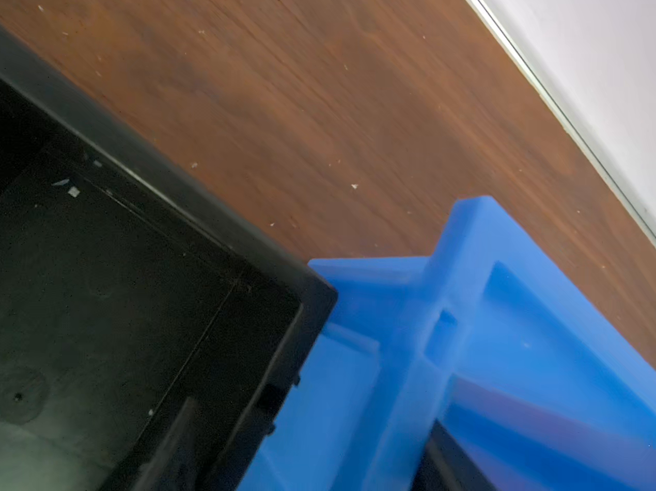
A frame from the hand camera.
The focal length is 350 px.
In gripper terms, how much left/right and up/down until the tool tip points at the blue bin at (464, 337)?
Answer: 4.1 cm to the right, then 2.5 cm up
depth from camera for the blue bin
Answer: 8.3 cm
